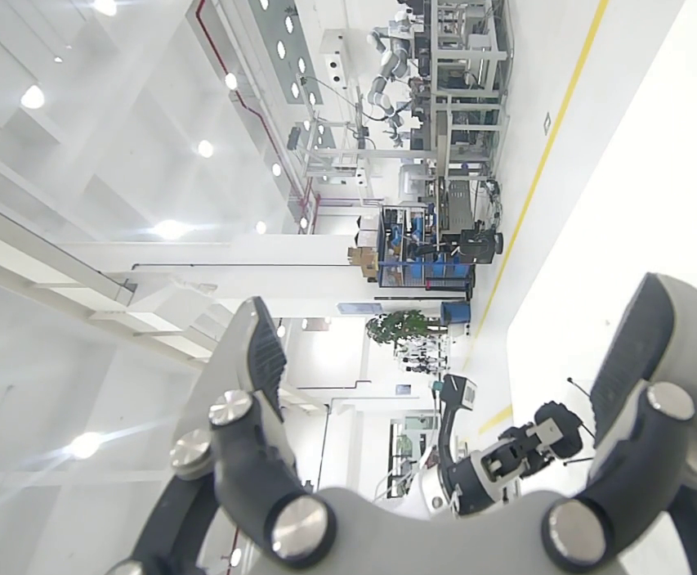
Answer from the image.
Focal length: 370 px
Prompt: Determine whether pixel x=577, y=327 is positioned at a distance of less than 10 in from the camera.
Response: No.

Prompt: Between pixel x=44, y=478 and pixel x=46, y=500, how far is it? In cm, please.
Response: 38.3 cm.

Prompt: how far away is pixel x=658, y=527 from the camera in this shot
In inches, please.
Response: 10.7 in.

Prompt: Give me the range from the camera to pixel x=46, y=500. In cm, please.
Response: 748.5 cm.

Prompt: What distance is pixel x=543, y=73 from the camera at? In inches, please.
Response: 95.9 in.

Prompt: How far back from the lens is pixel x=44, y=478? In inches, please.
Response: 292.4 in.

